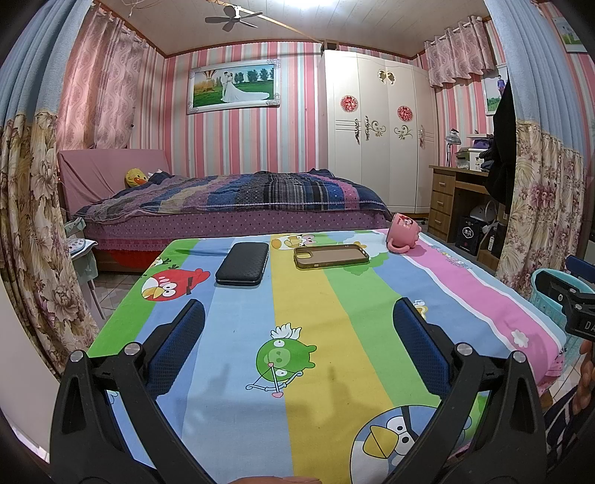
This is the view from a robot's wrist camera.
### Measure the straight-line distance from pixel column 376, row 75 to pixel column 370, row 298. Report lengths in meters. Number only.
2.97

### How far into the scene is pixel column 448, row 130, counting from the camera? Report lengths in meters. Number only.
2.31

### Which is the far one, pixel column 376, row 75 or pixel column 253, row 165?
pixel column 253, row 165

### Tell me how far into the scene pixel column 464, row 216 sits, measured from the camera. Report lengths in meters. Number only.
1.86

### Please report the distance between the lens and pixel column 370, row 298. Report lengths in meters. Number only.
0.34

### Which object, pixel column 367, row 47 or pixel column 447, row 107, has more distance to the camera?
pixel column 367, row 47

